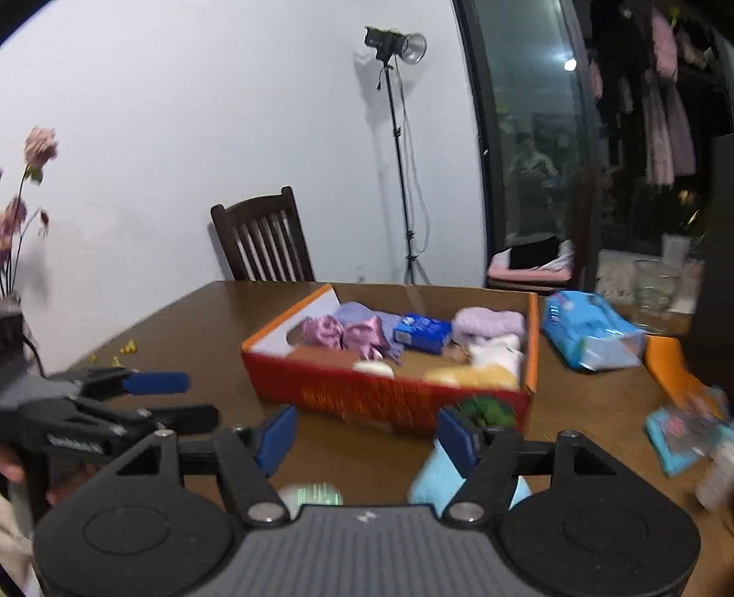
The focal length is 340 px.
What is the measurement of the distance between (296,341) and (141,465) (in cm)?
41.3

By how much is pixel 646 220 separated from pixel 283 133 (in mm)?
3182

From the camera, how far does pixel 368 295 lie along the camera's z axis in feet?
1.78

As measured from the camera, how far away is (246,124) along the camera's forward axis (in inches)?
39.25

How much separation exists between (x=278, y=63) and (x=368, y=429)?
1.43m

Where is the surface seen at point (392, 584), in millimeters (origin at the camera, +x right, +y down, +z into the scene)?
(3, 36, 39)

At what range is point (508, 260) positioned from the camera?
155.7 cm

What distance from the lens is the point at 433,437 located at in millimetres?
323

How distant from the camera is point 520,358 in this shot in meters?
0.35

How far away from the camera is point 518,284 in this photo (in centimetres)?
145.4

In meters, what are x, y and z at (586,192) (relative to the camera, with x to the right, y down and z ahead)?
(0.929, -0.599, 1.154)

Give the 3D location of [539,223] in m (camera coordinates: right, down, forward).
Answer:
(0.997, -0.634, 1.749)

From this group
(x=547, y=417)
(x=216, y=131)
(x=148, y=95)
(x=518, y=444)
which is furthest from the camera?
(x=216, y=131)

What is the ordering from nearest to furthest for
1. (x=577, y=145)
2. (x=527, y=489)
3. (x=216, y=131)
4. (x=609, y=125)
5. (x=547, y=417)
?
(x=527, y=489)
(x=547, y=417)
(x=216, y=131)
(x=577, y=145)
(x=609, y=125)

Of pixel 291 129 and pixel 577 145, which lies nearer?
pixel 291 129

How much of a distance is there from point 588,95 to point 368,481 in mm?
1985

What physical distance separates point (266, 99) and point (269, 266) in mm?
669

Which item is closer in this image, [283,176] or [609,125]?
[283,176]

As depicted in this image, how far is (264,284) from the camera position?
87.3 cm

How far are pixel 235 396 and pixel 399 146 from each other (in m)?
1.56

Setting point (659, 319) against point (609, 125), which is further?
point (609, 125)

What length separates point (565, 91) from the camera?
1257 mm

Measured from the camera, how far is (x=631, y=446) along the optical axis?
0.25m
